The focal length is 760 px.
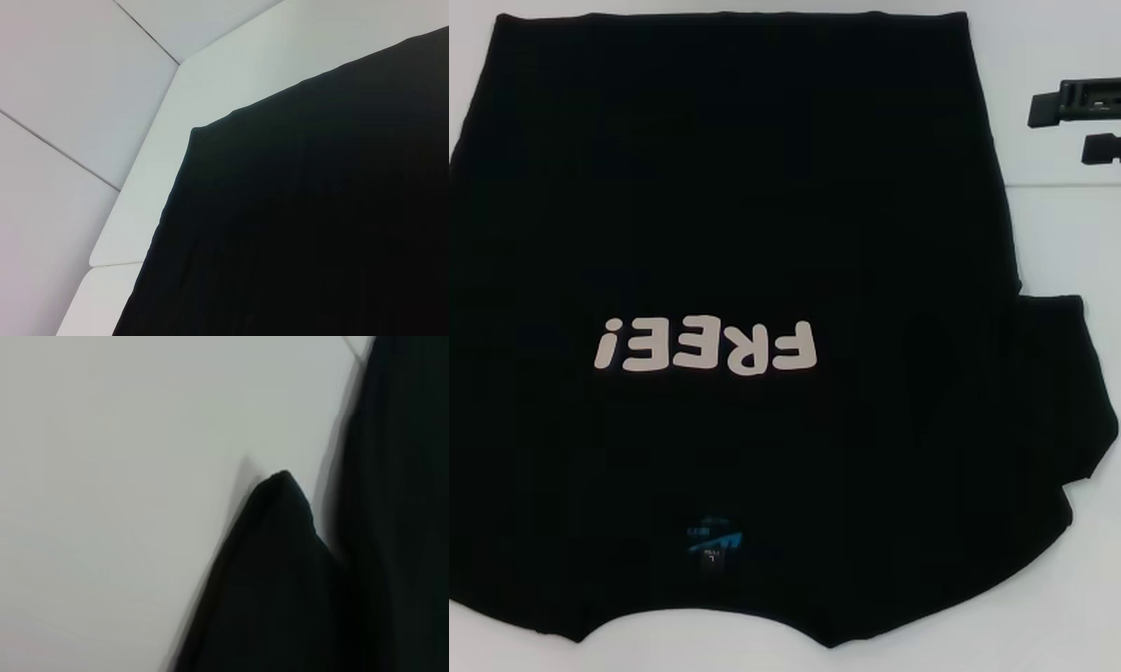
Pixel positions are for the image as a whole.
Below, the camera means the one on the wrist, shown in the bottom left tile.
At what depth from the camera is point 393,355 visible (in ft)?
1.382

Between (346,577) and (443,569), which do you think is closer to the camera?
(346,577)

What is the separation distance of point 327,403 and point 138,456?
0.141 metres

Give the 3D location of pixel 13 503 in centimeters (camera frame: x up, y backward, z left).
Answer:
(0.0, -18.1, 5.1)

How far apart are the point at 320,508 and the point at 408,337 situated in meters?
0.180

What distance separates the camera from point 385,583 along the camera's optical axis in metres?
0.301

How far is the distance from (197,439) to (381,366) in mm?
180

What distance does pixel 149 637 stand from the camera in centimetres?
20.4

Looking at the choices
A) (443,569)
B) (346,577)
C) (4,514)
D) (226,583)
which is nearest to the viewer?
(4,514)

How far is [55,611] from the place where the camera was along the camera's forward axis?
18.0 centimetres

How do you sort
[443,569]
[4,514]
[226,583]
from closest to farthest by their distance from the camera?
[4,514], [226,583], [443,569]

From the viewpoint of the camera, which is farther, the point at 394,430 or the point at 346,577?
the point at 394,430

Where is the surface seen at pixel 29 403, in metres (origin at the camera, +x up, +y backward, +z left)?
(0.026, -0.197, 0.050)

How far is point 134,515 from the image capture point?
0.215 meters

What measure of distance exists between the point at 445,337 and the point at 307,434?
8.59 inches

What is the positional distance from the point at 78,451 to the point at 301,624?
103mm

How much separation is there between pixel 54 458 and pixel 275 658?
98mm

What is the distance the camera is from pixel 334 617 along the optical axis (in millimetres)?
280

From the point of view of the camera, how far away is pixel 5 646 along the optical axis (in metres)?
0.165

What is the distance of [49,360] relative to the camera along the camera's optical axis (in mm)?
209

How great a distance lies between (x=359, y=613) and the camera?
0.297 meters

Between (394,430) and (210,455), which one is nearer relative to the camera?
(210,455)

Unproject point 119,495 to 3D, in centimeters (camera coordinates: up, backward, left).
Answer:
(0.2, -21.3, 2.9)
